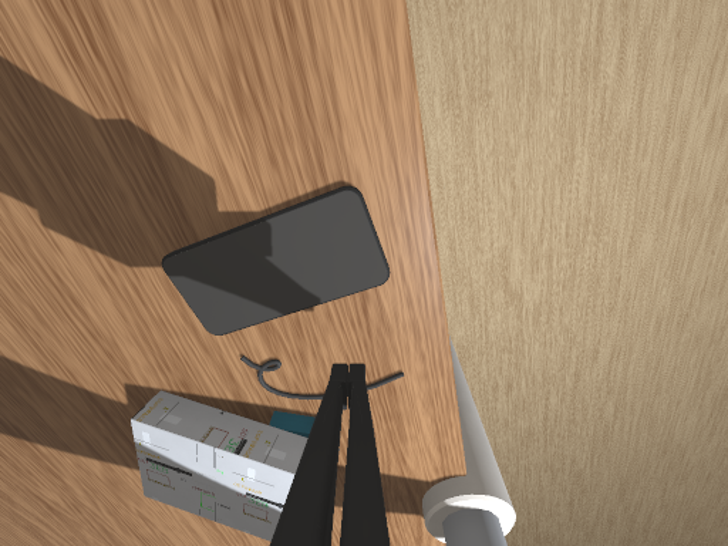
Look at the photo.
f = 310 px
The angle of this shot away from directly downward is 26°.
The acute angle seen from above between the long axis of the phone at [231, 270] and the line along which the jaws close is 20°.
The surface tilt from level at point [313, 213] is 0°.
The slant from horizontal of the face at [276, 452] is 90°.
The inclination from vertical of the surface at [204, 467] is 80°.
